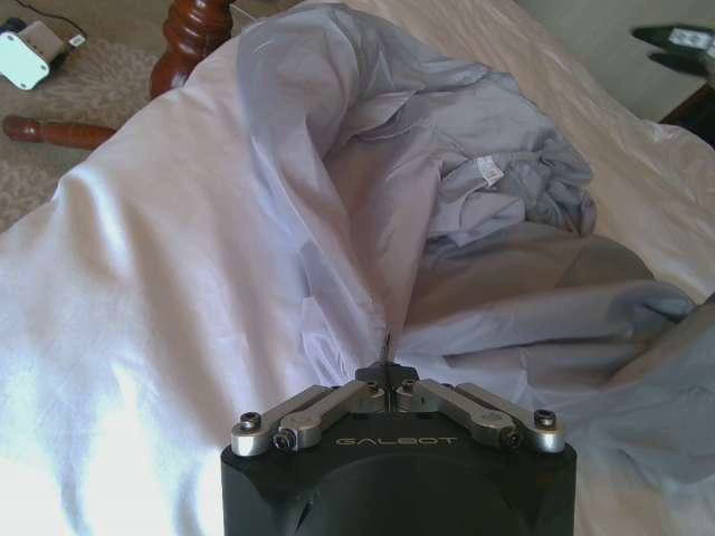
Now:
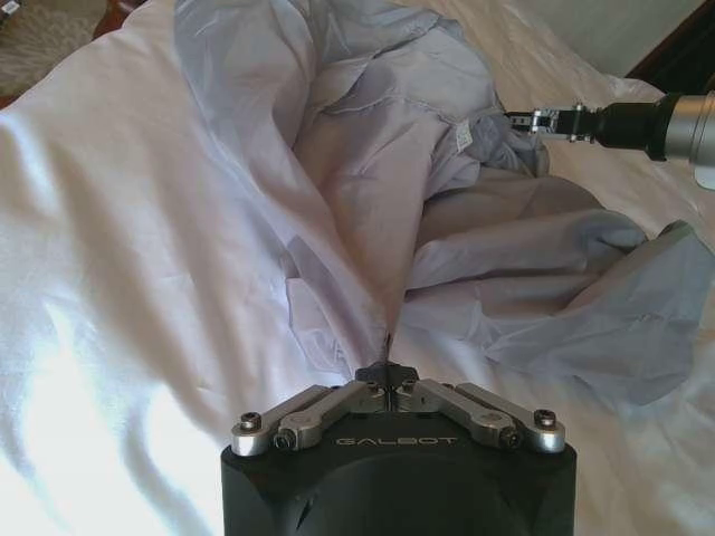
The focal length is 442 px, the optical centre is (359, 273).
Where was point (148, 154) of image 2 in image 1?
[211, 212]
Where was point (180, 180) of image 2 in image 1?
[239, 237]
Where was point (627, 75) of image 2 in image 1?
[664, 118]
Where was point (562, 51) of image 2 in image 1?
[601, 97]
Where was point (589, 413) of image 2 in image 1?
[631, 489]
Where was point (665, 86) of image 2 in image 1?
[704, 133]
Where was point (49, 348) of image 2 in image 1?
[114, 410]
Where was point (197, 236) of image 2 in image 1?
[252, 294]
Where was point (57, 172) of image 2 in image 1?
[129, 231]
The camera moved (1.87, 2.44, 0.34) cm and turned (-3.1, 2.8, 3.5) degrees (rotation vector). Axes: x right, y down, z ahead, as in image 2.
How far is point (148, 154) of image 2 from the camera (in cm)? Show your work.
Match in image 1: (211, 212)
Lens distortion: small
Corrected for the turn = (211, 212) rotated by (3.1, -2.8, -3.5) degrees = (181, 196)
Disparity in y = 196 - 154 = 42 px
Pixels from centre = 196 - 273 = -77 px
Depth = (focal length * move down - pixels from centre * move ahead) / disparity = (442 * 2.44 - (-77) * 0.34) / 42 = (1078.48 - (-26.18)) / 42 = 1104.66 / 42 = 26.3 cm
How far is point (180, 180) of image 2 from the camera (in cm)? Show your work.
Match in image 1: (239, 237)
Lens distortion: small
Corrected for the turn = (239, 237) rotated by (3.1, -2.8, -3.5) degrees = (212, 220)
Disparity in y = 220 - 180 = 40 px
Pixels from centre = 220 - 273 = -53 px
Depth = (focal length * move down - pixels from centre * move ahead) / disparity = (442 * 2.44 - (-53) * 0.34) / 40 = (1078.48 - (-18.02)) / 40 = 1096.5 / 40 = 27.4 cm
